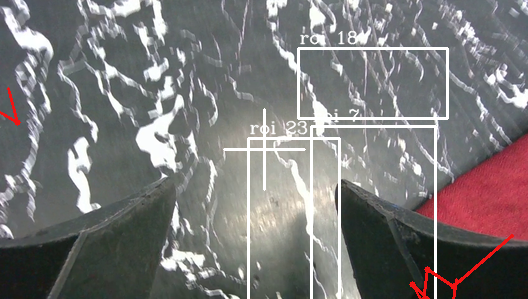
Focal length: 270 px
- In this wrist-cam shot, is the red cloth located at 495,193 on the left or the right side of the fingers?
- Right.
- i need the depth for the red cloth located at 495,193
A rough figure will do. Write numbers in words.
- Eighteen centimetres.
